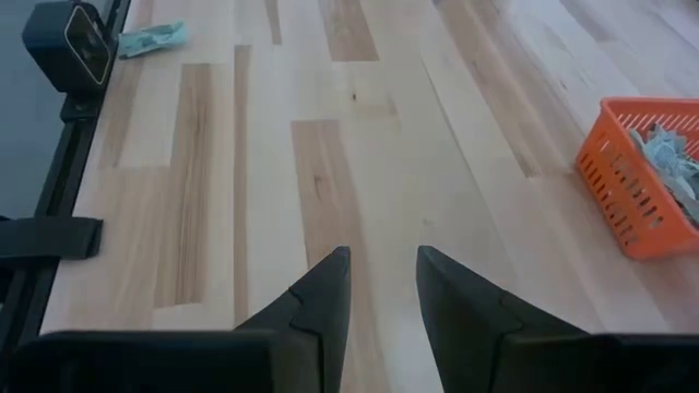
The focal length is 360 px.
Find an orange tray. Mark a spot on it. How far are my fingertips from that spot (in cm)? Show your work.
Where the fingertips would meet: pixel (385, 259), depth ≈ 10.9 cm
Orange tray: pixel (656, 234), depth ≈ 21.8 cm
Forward = object depth − fingertip depth = 21.8 − 10.9 = 10.9 cm
Right of the fingertips ≈ 18.0 cm
Down from the fingertips ≈ 0.3 cm
Distance = √(forward² + right² + down²) = √(10.9² + 18.0² + 0.3²) = 21.0 cm
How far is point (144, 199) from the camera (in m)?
0.234
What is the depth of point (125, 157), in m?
0.249
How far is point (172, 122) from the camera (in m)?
0.270
